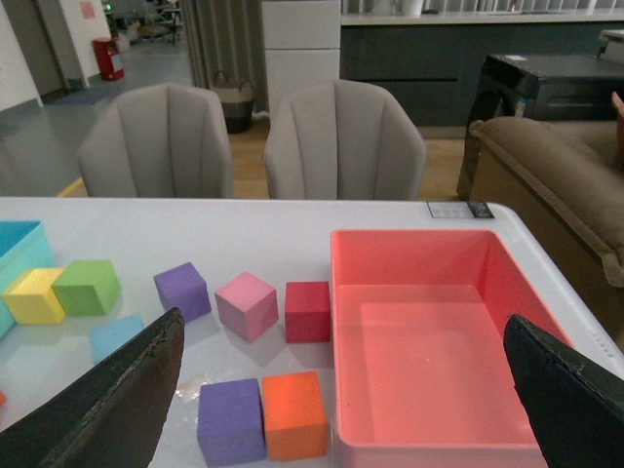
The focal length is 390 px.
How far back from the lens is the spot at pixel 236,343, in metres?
Approximately 0.535 metres.
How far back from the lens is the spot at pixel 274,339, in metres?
Approximately 0.541 metres.
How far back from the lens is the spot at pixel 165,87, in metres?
Approximately 1.101 metres.
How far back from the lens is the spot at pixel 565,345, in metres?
Approximately 0.085 metres.
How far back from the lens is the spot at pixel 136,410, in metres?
Approximately 0.077 metres.
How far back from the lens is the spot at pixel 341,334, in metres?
Approximately 0.539 metres.
